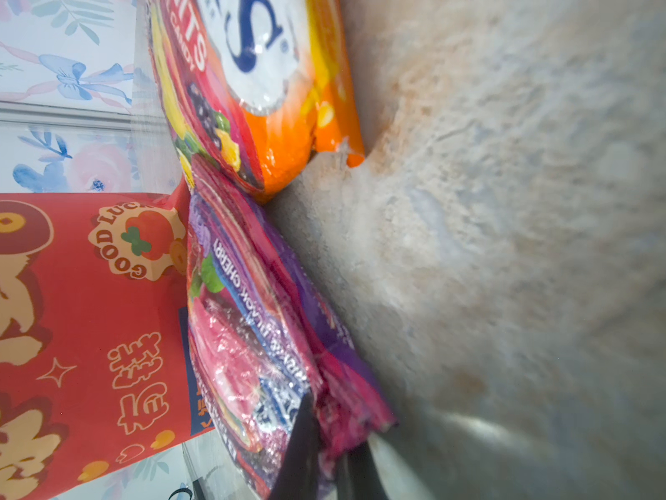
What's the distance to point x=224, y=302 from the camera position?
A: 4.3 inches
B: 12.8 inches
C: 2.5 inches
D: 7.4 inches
A
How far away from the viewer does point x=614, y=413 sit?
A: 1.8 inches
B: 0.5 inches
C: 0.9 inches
A
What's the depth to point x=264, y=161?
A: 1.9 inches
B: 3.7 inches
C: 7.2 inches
B
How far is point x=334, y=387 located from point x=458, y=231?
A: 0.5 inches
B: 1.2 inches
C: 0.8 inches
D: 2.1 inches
D
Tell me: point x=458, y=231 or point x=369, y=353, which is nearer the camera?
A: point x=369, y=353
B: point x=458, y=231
B
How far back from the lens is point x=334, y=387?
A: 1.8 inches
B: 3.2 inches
B
